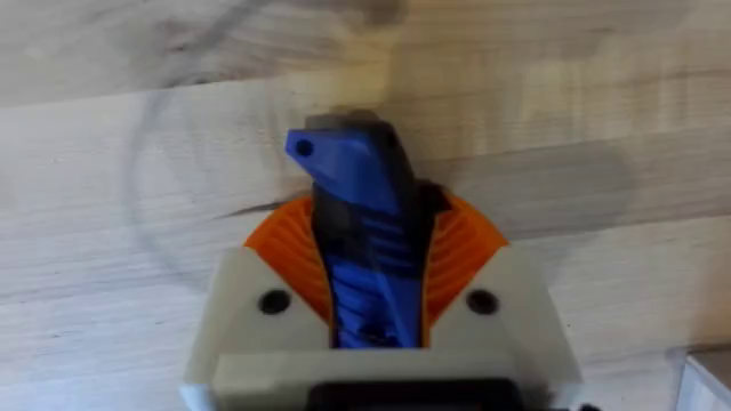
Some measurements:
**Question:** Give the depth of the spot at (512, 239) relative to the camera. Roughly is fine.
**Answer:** 23 cm.

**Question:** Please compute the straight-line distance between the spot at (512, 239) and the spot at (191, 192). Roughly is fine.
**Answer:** 17 cm.

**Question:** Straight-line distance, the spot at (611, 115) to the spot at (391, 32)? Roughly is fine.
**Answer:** 12 cm.

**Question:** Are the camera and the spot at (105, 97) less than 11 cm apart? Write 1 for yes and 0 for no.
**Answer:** 0

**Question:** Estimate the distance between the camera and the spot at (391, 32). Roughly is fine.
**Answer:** 20 cm.

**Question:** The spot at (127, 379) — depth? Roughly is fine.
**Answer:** 23 cm.

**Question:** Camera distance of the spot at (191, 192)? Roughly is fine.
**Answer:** 21 cm.

